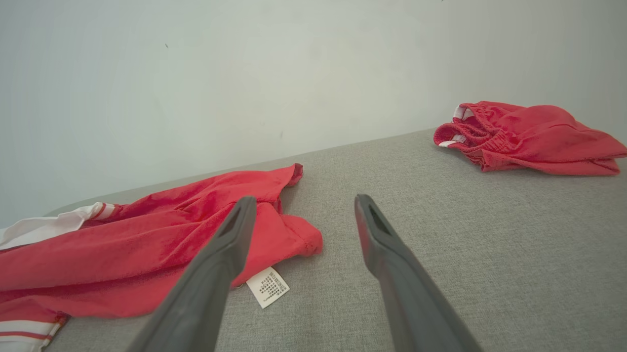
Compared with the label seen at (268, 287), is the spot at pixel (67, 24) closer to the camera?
No.
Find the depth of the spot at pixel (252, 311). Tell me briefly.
That's 19.0 cm.
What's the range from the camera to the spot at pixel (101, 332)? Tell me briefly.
Roughly 20.1 cm.
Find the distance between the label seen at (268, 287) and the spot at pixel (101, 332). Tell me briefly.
Roughly 15.5 cm in a straight line.
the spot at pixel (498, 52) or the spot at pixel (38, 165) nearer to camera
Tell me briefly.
The spot at pixel (498, 52), it seems.
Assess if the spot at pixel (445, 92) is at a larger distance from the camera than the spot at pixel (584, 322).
Yes.
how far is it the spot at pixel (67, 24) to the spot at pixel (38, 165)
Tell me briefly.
My estimate is 42.0 cm.
